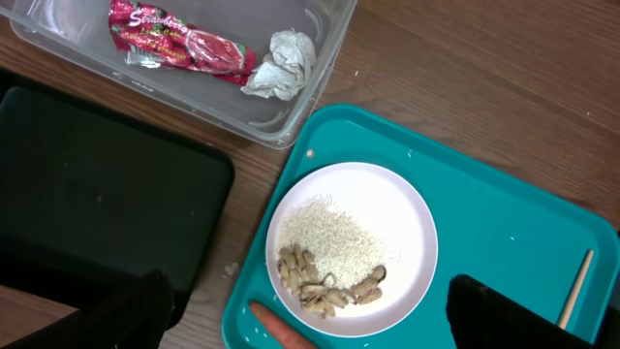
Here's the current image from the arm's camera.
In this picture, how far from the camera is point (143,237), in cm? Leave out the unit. 33.2
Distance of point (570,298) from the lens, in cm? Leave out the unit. 37.7
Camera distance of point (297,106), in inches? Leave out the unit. 9.8
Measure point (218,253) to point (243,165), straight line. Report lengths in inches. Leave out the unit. 3.9
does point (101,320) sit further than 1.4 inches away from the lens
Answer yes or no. Yes
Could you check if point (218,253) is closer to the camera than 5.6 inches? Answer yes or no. No
